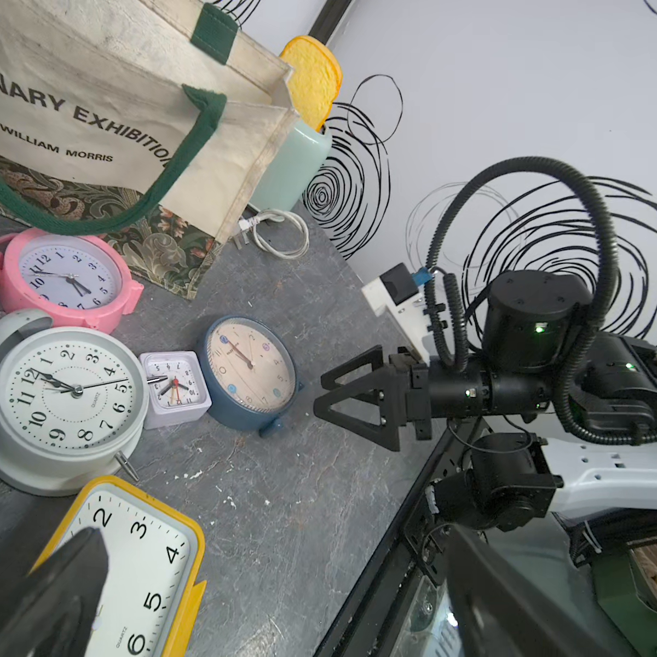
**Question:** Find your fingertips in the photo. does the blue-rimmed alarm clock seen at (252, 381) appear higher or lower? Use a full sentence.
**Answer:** In the photo, the blue-rimmed alarm clock seen at (252, 381) appears higher than the fingertips.

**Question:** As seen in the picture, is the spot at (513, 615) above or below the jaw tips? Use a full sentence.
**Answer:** In the picture, the spot at (513, 615) is below the jaw tips.

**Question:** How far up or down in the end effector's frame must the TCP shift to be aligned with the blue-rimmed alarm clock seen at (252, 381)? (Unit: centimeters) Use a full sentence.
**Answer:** For the arm to point straight at the blue-rimmed alarm clock seen at (252, 381), its up/down shift in the tool frame is 13.8 centimetres down.

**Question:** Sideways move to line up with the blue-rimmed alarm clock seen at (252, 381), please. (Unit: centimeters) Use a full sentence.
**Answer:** Taken left-right from the claw, the blue-rimmed alarm clock seen at (252, 381) is located 2.6 centimetres to the left.

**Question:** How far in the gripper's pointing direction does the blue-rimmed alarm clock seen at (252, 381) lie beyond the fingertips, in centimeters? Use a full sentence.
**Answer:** Along the gripper's pointing direction, the blue-rimmed alarm clock seen at (252, 381) lies ahead of the fingertips by 27.2 centimetres.

